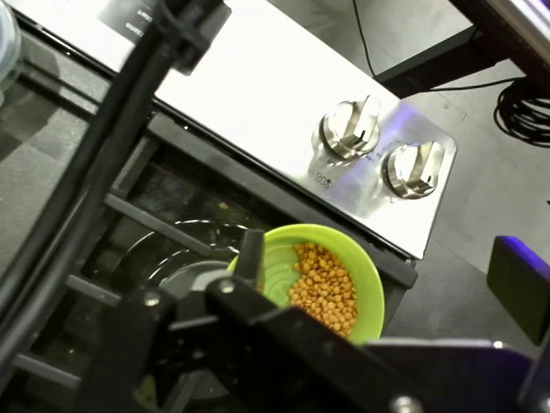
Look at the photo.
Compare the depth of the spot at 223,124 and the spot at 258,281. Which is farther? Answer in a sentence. Of the spot at 223,124 and the spot at 258,281, the one sitting further away is the spot at 223,124.
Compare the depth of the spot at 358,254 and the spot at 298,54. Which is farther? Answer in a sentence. Of the spot at 358,254 and the spot at 298,54, the one sitting further away is the spot at 298,54.
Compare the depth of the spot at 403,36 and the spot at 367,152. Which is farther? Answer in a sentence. Of the spot at 403,36 and the spot at 367,152, the one sitting further away is the spot at 403,36.
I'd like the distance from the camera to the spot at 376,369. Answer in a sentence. The z-distance from the camera to the spot at 376,369 is 75 millimetres.
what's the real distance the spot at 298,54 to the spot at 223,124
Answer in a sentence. The actual distance between the spot at 298,54 and the spot at 223,124 is close to 89 millimetres.
